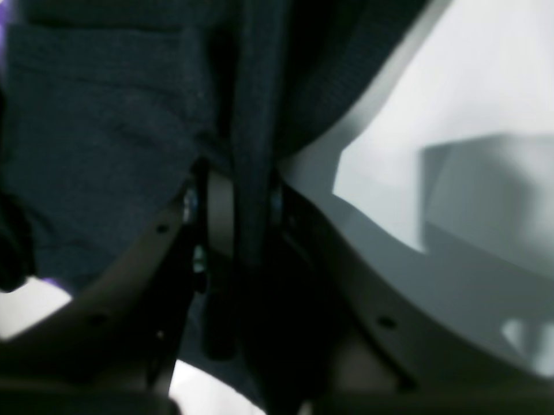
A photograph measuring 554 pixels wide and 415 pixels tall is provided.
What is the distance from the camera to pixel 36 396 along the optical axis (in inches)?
1.40

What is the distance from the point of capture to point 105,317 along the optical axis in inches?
2.17

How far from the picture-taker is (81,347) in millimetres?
48

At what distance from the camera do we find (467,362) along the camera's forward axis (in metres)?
0.052

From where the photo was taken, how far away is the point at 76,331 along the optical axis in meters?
0.051

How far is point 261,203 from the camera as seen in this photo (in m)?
0.098

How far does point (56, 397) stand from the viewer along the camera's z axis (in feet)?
0.118
